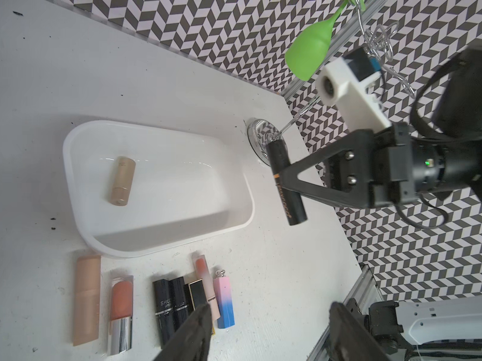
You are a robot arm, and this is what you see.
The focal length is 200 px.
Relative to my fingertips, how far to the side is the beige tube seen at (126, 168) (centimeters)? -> Something like 20.2 cm left.
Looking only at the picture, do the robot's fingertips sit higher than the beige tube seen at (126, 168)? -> No.
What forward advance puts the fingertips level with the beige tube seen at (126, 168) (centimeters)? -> Still 22.2 cm.
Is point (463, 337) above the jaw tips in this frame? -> No.
